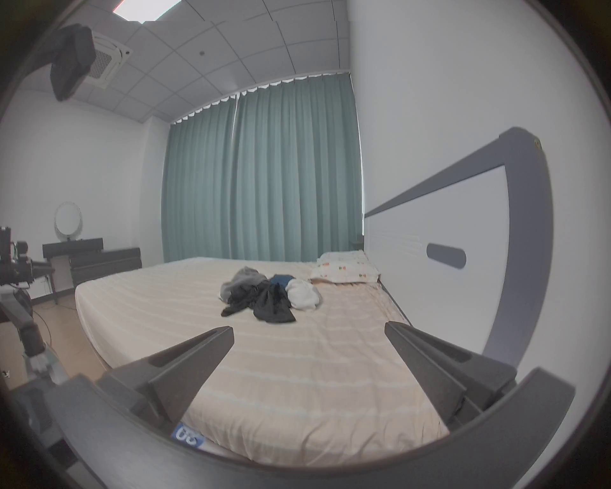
What's the depth to pixel 396,251? A rough figure will do. Use a full sentence.
Answer:
Pixel 396,251 sits 0.6m from the camera.
Could you tell me how far apart pixel 327,193 and pixel 315,382 really are? A rough figure will do. Use a full sentence.
Answer:
The real-world distance between pixel 327,193 and pixel 315,382 is approximately 1.8m.
Please report the distance between the lens and pixel 315,382. A rough figure will do. Use a full sentence.
Answer:
The distance from the camera to pixel 315,382 is 0.3m.
